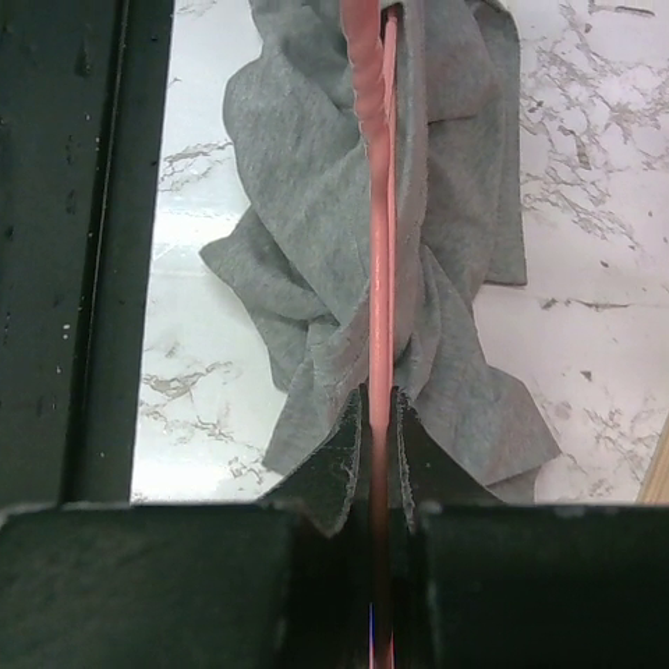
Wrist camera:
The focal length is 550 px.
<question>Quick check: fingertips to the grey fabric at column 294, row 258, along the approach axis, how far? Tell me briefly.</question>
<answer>15.1 centimetres ahead.</answer>
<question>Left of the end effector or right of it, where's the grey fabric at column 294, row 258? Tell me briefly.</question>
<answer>Looks like left.</answer>
